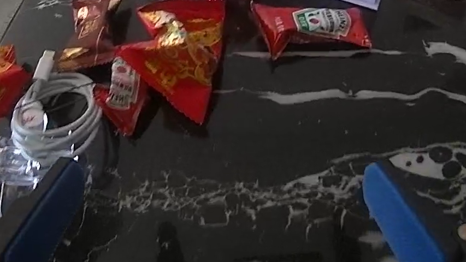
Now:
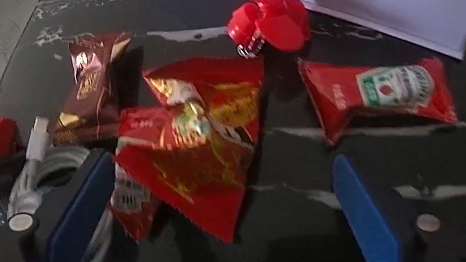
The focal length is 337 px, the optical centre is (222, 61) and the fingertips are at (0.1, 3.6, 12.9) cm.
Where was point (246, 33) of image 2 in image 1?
out of view
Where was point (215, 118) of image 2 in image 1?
[190, 37]
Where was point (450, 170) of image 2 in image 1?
[370, 80]
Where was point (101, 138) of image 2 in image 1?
[98, 63]
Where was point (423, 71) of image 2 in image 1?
[343, 11]
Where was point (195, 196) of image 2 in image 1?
[174, 89]
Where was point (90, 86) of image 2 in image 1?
[90, 28]
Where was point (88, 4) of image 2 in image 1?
out of view
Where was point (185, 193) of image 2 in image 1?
[167, 86]
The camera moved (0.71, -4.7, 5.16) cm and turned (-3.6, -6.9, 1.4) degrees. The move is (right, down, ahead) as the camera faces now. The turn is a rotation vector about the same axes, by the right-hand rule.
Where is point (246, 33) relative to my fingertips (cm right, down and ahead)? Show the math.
Same point in image 1: out of view, so can't triangulate
Estimated depth ≈ 15.4 cm
Right of the camera = (x − centre x) × depth / focal length = (246 − 222) × 15.4 / 337 = 1.1 cm
Down from the camera = (y − centre y) × depth / focal length = (33 − 61) × 15.4 / 337 = -1.3 cm
Offset = (right, down, depth) − fingertips = (1.1, -1.3, 15.4) − (0.1, 3.6, 12.9) = (1.0, -4.9, 2.5) cm
Between the fingers? no
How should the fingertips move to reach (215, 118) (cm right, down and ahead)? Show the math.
Same point in image 1: (190, 37)
Lens distortion: small
Corrected for the turn = (190, 37) rotated by (3.6, 6.9, -1.4) degrees = (230, 16)
Shift in y = 16 − 118 = -102 px
Pixels from centre = 16 − 61 = -45 px
Depth = (focal length × move down − pixels from centre × move ahead) / shift = (337 × (-4.7) − (-45) × 5.16) / (-102) = (-1583.9 − (-232.2)) / (-102) = -1351.7 / (-102) = 13.3 cm
Right of the camera = (x − centre x) × depth / focal length = (215 − 222) × 13.3 / 337 = -0.3 cm
Down from the camera = (y − centre y) × depth / focal length = (118 − 61) × 13.3 / 337 = 2.2 cm
Offset = (right, down, depth) − fingertips = (-0.3, 2.2, 13.3) − (0.1, 3.6, 12.9) = (-0.4, -1.4, 0.4) cm
Between the fingers? maybe
